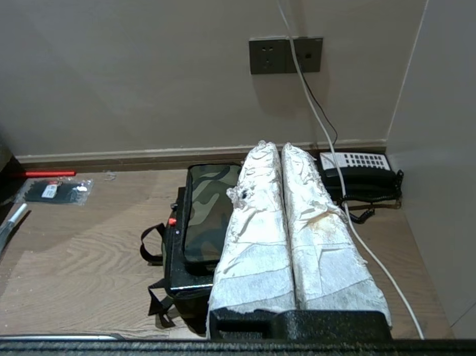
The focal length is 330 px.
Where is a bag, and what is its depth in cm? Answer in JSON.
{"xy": [194, 231], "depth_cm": 68.0}
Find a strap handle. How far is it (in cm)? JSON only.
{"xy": [148, 258], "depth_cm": 83.5}
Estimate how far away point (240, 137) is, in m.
1.002
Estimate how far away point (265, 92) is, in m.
0.884
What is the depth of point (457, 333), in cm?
67.1
